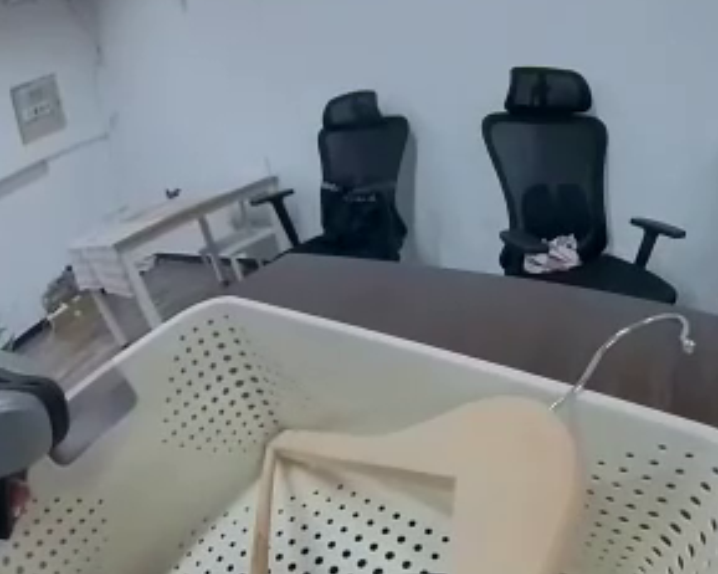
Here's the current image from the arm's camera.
What is the depth value of the spot at pixel (639, 393) in inches? A rough figure will do.

11 inches.

At which pixel can you see the container, and how far away, in inches? (Use "NOT_FOUND" if it's out of view.)

(701, 490), 3 inches

How far from the spot at pixel (274, 446) is the spot at pixel (346, 475) in inches? A rough figure will do.

3 inches.

